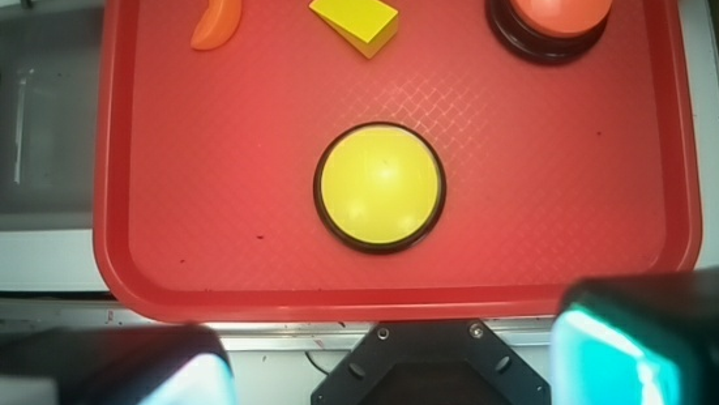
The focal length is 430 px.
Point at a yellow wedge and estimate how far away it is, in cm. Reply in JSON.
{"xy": [355, 15], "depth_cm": 28.1}
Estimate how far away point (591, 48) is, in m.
0.303
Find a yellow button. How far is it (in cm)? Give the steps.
Position in the image: (379, 186)
Edges: (315, 188), (445, 188)
Size in the image = 445 - 315 = 130 px
Physical size ≈ 8.1 cm
Distance from the camera = focal length × physical size / size in the image = 430 × 8.1 / 130 = 26.8 cm
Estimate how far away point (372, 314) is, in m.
0.277
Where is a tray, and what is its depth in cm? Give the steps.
Position in the image: (235, 227)
Edges: (99, 106), (689, 106)
Size in the image = 689 - 99 = 590 px
Physical size ≈ 40.5 cm
Distance from the camera = focal length × physical size / size in the image = 430 × 40.5 / 590 = 29.5 cm
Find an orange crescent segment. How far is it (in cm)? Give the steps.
Position in the image: (215, 9)
Edges: (206, 9), (240, 17)
Size in the image = √((240 - 206)² + (17 - 9)²) = 35 px
Physical size ≈ 2.3 cm
Distance from the camera = focal length × physical size / size in the image = 430 × 2.3 / 35 = 28.3 cm
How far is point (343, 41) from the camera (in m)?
0.300
